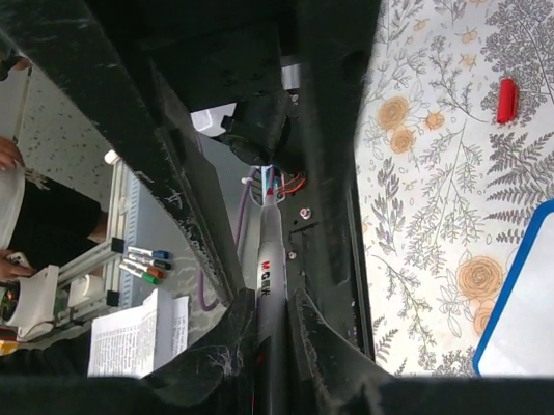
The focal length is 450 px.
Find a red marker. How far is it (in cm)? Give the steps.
Pixel: (508, 93)
Endpoints: (505, 123), (510, 79)
Size in pixels = sqrt((510 - 505)**2 + (123 - 79)**2) = 44 px
Actual size ~ 4.2 cm
Depth = focal length * actual size / size in pixels = 450 * 4.2 / 44 = 43.0 cm
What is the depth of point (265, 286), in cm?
14.5
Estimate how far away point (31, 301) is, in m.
0.974
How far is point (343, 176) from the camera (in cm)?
13.4
